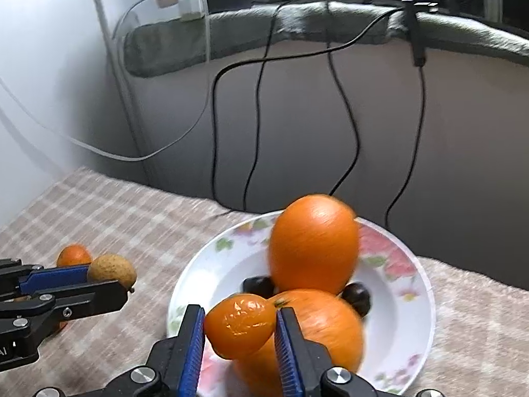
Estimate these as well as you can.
When the brown fruit at (x=111, y=269) is dragged toward the photo's centre, which side of it leads, left or right?

Right

For an observer way out past the small tangerine at (x=239, y=326) and the brown fruit at (x=111, y=269), facing the camera, which would be the foreground object, the brown fruit at (x=111, y=269) or the small tangerine at (x=239, y=326)?

The brown fruit

Which would survive longer if the image were gradually cropped from the right: the small tangerine at (x=239, y=326) or the brown fruit at (x=111, y=269)?

The brown fruit

For the brown fruit at (x=111, y=269) and the small tangerine at (x=239, y=326) to be equally far from the camera by moving only the brown fruit at (x=111, y=269), should the brown fruit at (x=111, y=269) go away from the camera or toward the camera?

Toward the camera

